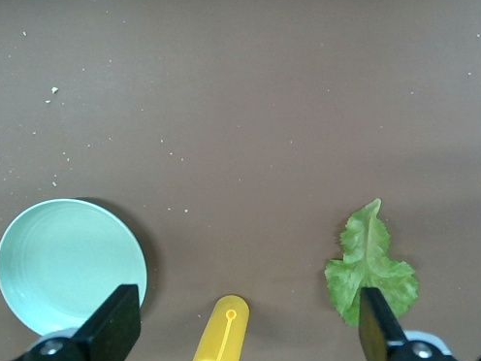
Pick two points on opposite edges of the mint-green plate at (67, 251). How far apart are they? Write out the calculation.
Real size ≈ 19.1 cm
Opposite edges: (0, 287), (133, 236)
Size in the image = √((133 − 0)² + (287 − 236)²) = 142 px
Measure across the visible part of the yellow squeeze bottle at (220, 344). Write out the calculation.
Real size ≈ 4.4 cm
Opposite edges: (201, 340), (241, 349)
Size in the image = √((241 − 201)² + (349 − 340)²) = 41 px
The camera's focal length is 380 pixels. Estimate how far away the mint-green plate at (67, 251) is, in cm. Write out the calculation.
Depth = focal length × real size / size in the image = 380 × 19.1 / 142 = 51.1 cm
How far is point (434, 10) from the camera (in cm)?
44.8
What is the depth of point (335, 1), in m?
0.451
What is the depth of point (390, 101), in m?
0.464
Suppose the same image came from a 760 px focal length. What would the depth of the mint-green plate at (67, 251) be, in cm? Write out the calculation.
Depth = focal length × real size / size in the image = 760 × 19.1 / 142 = 102.2 cm
